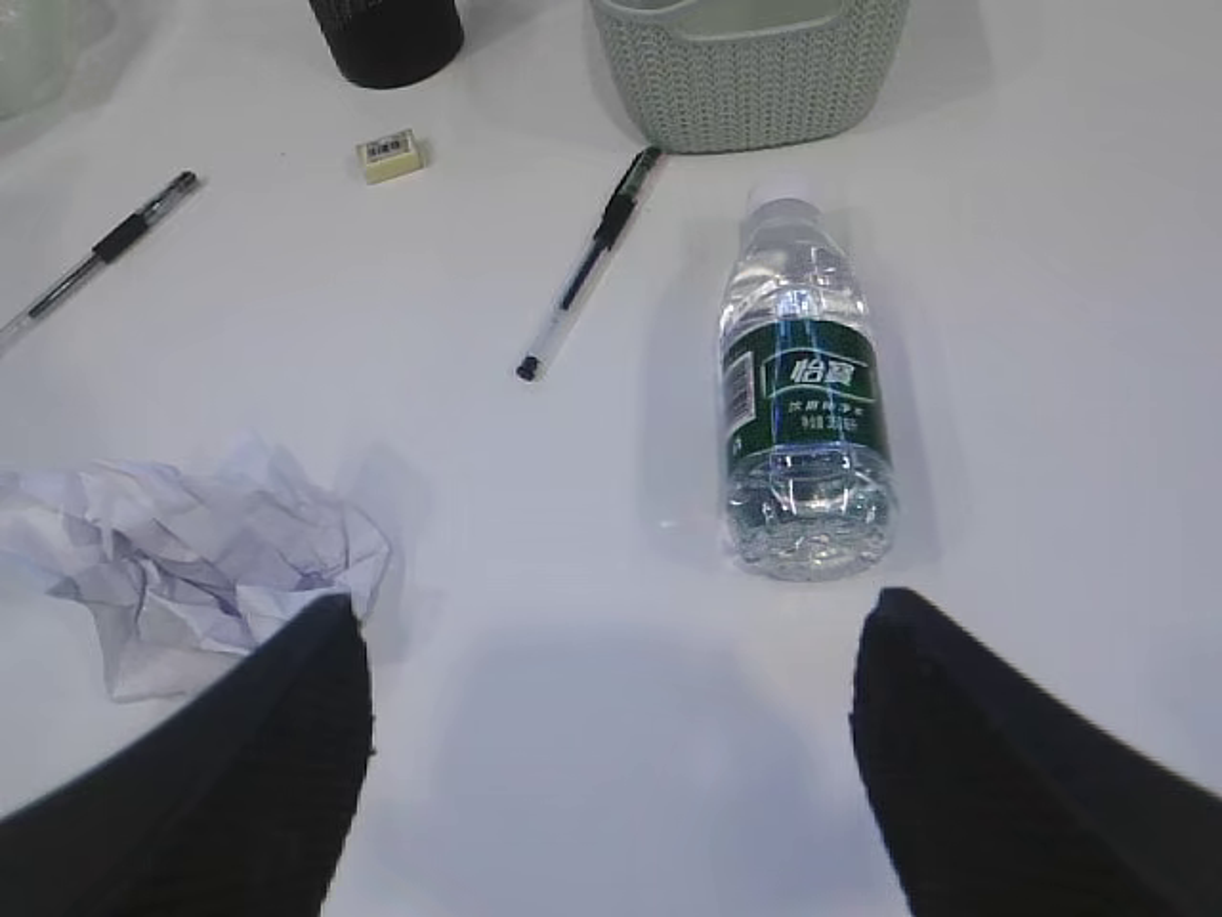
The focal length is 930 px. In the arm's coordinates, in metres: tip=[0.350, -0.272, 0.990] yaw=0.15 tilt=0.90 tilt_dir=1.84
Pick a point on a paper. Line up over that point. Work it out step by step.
Paper: at (182, 554)
Going straight down, the gripper lands at: (689, 792)
Offset right in the picture ~ -0.168 m
Offset up in the picture ~ 0.076 m
Picture right, in the arm's axes = (cos(yaw), sin(yaw)) = (cos(0.15), sin(0.15)) = (0.989, 0.149)
Picture up, in the arm's axes = (-sin(yaw), cos(yaw)) = (-0.149, 0.989)
Move = offset right * picture right + offset up * picture up = -0.168 * (0.989, 0.149) + 0.076 * (-0.149, 0.989) = (-0.177, 0.050) m
Goal = tip + move = (0.350, -0.272) + (-0.177, 0.050) = (0.173, -0.222) m
Length of the move = sqrt((-0.177)**2 + 0.050**2) = 0.184 m
Already lined up (within 0.02 m)? 0.184 >= 0.02, so no
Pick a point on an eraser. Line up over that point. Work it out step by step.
Eraser: at (388, 155)
Going straight down, the gripper lands at: (689, 792)
Offset right in the picture ~ -0.146 m
Offset up in the picture ~ 0.325 m
Picture right, in the arm's axes = (cos(yaw), sin(yaw)) = (cos(0.15), sin(0.15)) = (0.989, 0.149)
Picture up, in the arm's axes = (-sin(yaw), cos(yaw)) = (-0.149, 0.989)
Move = offset right * picture right + offset up * picture up = -0.146 * (0.989, 0.149) + 0.325 * (-0.149, 0.989) = (-0.193, 0.300) m
Goal = tip + move = (0.350, -0.272) + (-0.193, 0.300) = (0.157, 0.028) m
Length of the move = sqrt((-0.193)**2 + 0.300**2) = 0.357 m
Already lined up (within 0.02 m)? 0.357 >= 0.02, so no
